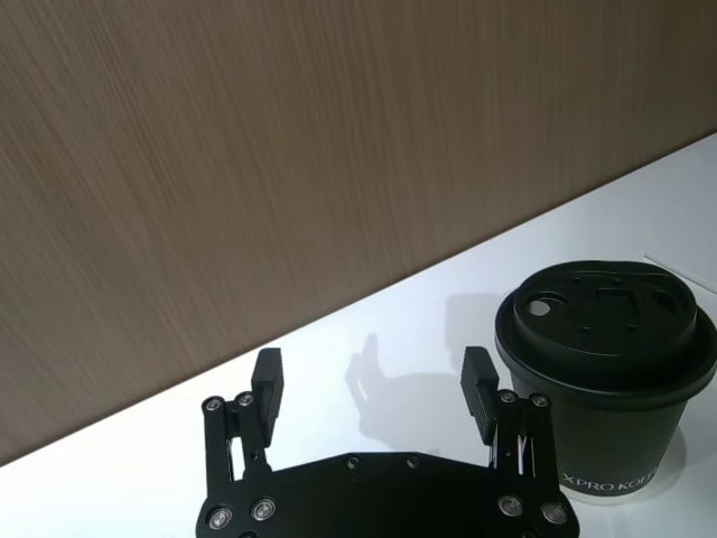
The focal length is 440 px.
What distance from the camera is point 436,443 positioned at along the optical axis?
10.91 inches

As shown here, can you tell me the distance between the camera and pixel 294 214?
1.229 ft

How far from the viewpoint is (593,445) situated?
19.3cm

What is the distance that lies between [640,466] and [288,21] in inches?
13.58

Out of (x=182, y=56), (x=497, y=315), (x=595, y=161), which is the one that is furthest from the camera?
(x=595, y=161)

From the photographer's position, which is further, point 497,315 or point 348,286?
point 348,286

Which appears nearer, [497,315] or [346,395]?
[497,315]

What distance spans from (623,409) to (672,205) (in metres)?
0.399

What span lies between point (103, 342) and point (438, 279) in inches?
11.69

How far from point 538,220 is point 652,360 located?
34.7 cm

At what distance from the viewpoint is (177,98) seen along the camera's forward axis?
303 millimetres

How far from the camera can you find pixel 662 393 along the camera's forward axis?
6.54 inches

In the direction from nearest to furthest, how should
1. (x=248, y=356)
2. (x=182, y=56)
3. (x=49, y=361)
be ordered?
(x=182, y=56) → (x=49, y=361) → (x=248, y=356)

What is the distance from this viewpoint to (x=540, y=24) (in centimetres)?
41.0

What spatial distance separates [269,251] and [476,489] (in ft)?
0.969

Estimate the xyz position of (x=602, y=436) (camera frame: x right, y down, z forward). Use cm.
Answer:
(10.5, 7.1, 18.7)

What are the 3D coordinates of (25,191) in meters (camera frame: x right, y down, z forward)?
(-0.217, -0.052, 0.285)

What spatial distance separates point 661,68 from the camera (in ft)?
1.667

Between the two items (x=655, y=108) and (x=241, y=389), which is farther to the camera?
(x=655, y=108)

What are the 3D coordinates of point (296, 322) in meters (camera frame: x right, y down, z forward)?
(-0.058, 0.048, 0.416)

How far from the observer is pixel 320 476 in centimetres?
11.5

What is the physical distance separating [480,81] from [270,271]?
259 millimetres

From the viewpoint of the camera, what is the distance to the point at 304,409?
32.5cm
